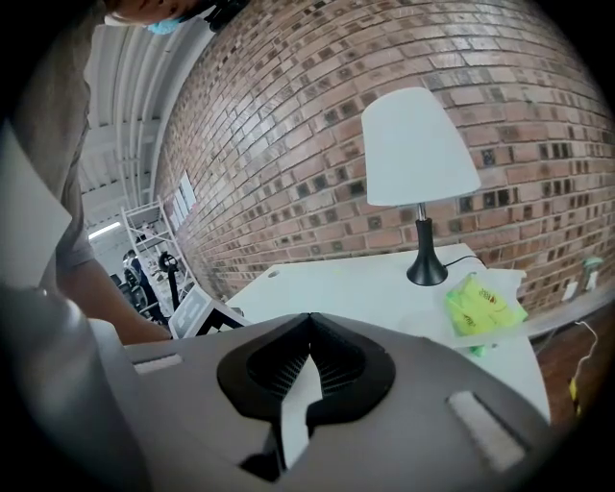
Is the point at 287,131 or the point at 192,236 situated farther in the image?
the point at 192,236

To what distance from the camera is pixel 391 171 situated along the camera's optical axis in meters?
0.185

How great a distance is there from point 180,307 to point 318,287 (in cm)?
33.7

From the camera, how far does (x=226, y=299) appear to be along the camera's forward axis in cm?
143.8

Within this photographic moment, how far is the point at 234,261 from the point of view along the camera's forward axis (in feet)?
3.160

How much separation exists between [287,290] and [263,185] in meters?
0.436

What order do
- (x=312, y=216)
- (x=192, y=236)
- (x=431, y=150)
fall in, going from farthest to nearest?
1. (x=192, y=236)
2. (x=312, y=216)
3. (x=431, y=150)

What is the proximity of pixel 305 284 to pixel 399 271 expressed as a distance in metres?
0.277

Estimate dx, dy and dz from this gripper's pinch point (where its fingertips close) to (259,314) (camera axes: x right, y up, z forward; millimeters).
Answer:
(-133, -151, 270)

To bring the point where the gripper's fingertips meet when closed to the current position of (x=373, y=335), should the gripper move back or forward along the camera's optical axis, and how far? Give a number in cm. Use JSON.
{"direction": "back", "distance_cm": 3.8}

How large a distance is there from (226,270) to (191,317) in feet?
3.811

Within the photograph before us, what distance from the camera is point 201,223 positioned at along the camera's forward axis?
102.8 cm

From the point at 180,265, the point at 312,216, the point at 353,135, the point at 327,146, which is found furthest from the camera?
the point at 180,265

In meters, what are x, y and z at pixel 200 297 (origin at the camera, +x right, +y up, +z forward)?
(-0.118, -0.059, 0.131)

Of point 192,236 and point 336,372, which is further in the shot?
point 192,236

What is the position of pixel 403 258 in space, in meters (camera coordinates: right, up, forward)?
(0.274, -0.044, 0.380)

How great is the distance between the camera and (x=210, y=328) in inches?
4.54

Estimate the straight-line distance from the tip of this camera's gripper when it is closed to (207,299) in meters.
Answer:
0.099

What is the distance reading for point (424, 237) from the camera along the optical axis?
25.1cm

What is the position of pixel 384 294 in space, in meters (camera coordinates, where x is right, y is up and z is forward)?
(0.165, -0.113, 0.286)

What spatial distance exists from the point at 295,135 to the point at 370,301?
544 mm

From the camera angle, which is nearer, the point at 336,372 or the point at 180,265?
the point at 336,372

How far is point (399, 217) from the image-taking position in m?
0.391

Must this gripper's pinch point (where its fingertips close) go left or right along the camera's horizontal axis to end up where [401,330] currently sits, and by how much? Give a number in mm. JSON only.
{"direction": "right", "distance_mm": 158}

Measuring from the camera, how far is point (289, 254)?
66.4cm

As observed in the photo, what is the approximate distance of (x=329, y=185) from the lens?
0.456m

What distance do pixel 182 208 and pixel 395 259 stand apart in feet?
5.757
